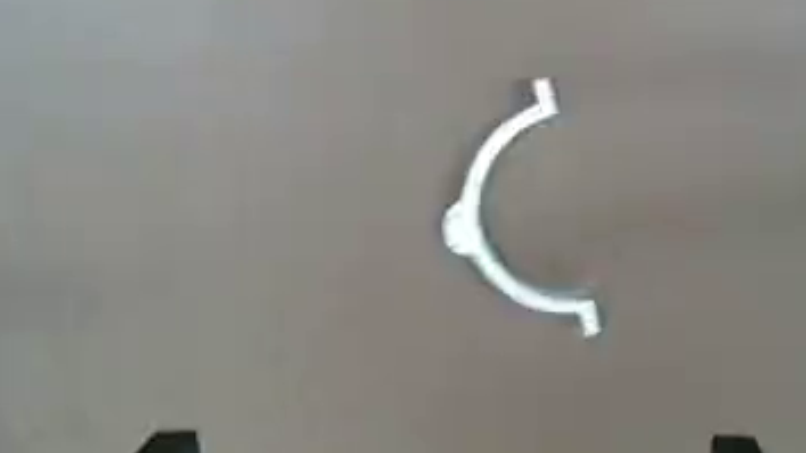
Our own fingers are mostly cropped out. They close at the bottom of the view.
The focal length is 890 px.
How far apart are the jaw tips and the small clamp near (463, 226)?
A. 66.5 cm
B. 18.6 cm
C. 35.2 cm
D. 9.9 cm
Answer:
C
